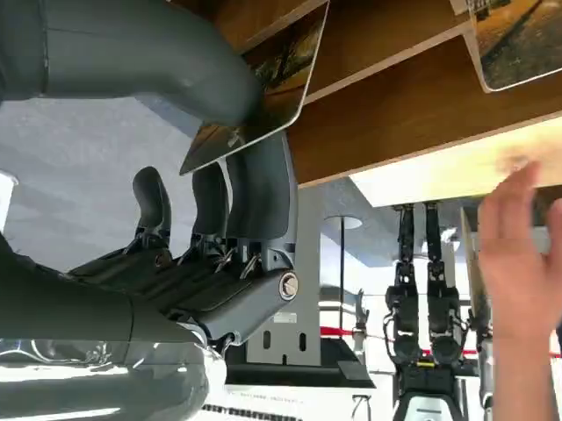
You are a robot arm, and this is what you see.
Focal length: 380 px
I want to know how far the surface at (x=435, y=84) is from the camera. 13.0 centimeters
How far would I have to move to get from the surface at (x=455, y=378) to the surface at (x=421, y=373) in a straight line? 15.0 centimeters
Judging from the image, how far is the surface at (x=514, y=117) from the surface at (x=353, y=388)? 102.6 centimeters
Need depth of the surface at (x=452, y=353) from the camera. 171.2 centimeters
Measure how far the surface at (x=452, y=353) and the surface at (x=429, y=83) are from each other. 188.2 centimeters
In terms of distance from the camera, does the surface at (x=429, y=83) exceed the surface at (x=455, y=378)? Return a boolean. false
Say which is nearer to the lens: the surface at (x=353, y=388) or the surface at (x=514, y=117). the surface at (x=514, y=117)
